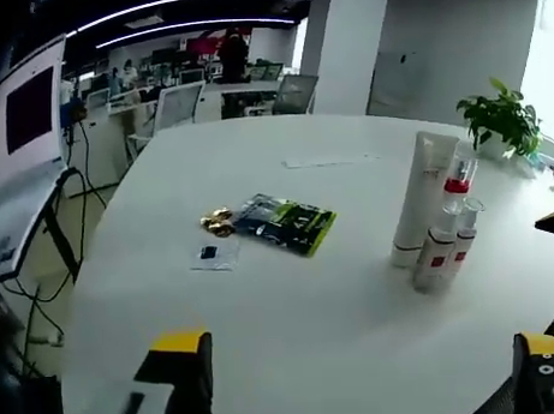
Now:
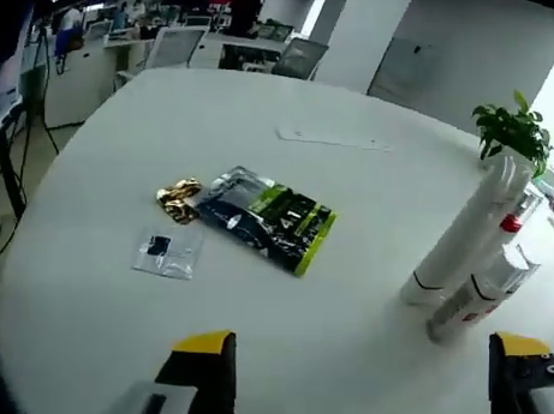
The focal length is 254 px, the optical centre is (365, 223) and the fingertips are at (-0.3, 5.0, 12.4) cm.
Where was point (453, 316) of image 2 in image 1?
[424, 263]
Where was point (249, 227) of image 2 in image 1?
[272, 232]
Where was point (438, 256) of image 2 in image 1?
[404, 223]
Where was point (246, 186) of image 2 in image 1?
[266, 206]
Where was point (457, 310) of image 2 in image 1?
[425, 258]
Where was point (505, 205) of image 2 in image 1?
[440, 172]
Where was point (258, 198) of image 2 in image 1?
[276, 213]
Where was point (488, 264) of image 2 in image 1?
[435, 217]
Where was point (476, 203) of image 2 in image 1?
[415, 175]
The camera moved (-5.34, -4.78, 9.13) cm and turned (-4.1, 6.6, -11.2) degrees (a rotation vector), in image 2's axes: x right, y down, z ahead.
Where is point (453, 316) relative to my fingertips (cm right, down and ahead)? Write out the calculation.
Same point in image 1: (424, 263)
Lens distortion: too large to triangulate
Depth by eye ≈ 21.4 cm
Right of the camera ≈ 8.2 cm
Down from the camera ≈ 8.6 cm
From the fingertips = (right, down, depth) - fingertips = (8.2, 8.6, 21.4) - (-0.3, 5.0, 12.4) = (8.5, 3.6, 9.0) cm
Between the fingers? no
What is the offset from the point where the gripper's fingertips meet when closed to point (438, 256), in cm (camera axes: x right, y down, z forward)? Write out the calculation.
Same point in image 1: (404, 223)
Lens distortion: small
With the camera's turn undone = (404, 223) rotated by (4.1, -6.6, 11.2) degrees = (376, 210)
Parallax in x = 376 - 438 = -62 px
Pixels from centre = 376 - 365 = 11 px
Depth = (focal length × move right - pixels from centre × move ahead) / parallax = (254 × (-5.34) - 11 × 9.13) / (-62) = (-1356.36 - 100.43) / (-62) = -1456.79 / (-62) = 23.5 cm
Right of the camera ≈ 7.0 cm
Down from the camera ≈ 3.2 cm
From the fingertips = (right, down, depth) - fingertips = (7.0, 3.2, 23.5) - (-0.3, 5.0, 12.4) = (7.3, -1.8, 11.1) cm
Between the fingers? no
